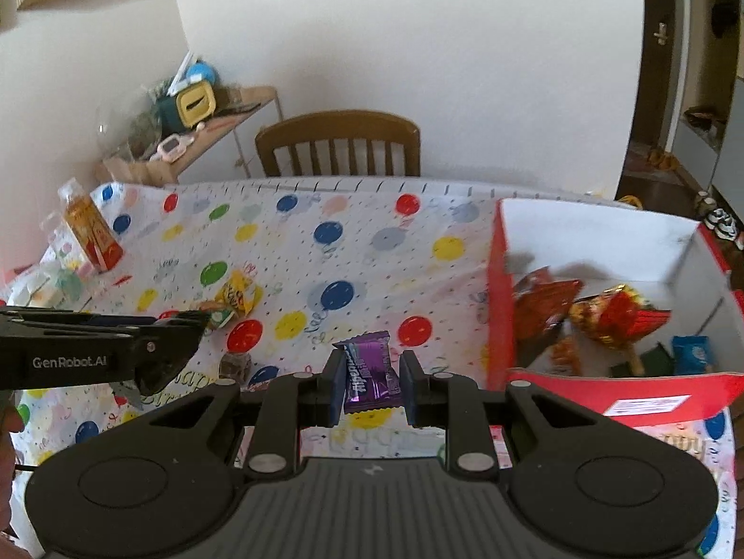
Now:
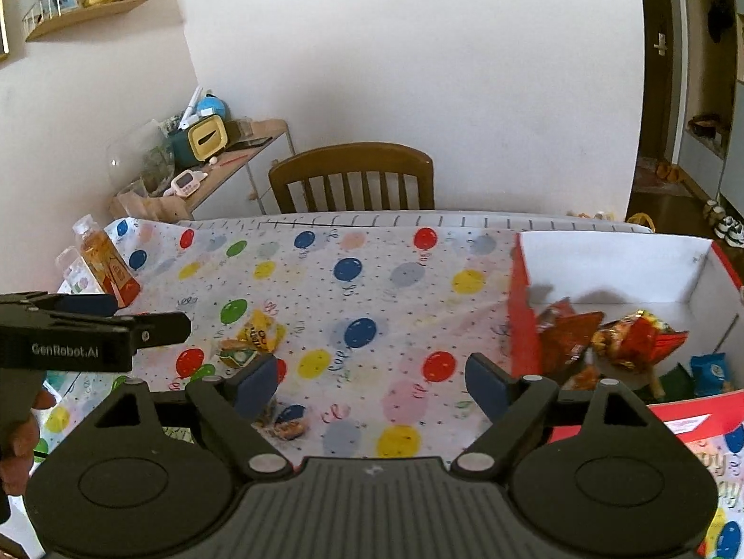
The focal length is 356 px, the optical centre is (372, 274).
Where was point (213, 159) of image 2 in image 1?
[200, 125]
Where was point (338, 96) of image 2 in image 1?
[329, 64]
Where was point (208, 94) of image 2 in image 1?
[198, 60]
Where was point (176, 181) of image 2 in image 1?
[162, 146]
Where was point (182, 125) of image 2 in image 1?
[170, 90]
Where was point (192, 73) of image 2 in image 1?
[182, 40]
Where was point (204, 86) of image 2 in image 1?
[195, 52]
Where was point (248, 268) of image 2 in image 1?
[229, 230]
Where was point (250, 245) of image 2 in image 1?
[233, 208]
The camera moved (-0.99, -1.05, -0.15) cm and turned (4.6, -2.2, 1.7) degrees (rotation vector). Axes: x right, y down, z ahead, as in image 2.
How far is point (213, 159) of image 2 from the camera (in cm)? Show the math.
In image 1: (200, 125)
Lens distortion: too large to triangulate
Depth by eye ≈ 100.9 cm
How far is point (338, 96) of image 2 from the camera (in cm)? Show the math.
In image 1: (329, 64)
Lens distortion: too large to triangulate
Depth by eye ≈ 110.3 cm
